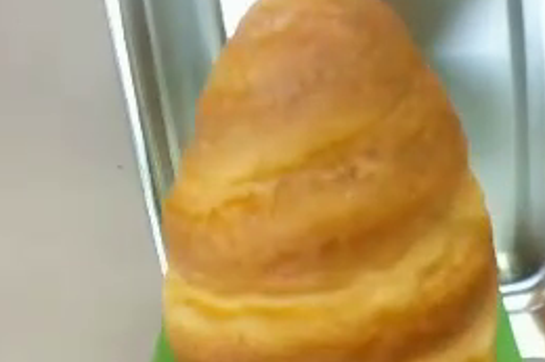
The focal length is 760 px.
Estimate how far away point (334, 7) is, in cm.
11.3
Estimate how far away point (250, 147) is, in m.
0.110
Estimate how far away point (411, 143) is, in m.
0.109
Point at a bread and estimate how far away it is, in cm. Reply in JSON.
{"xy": [330, 281], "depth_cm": 10.6}
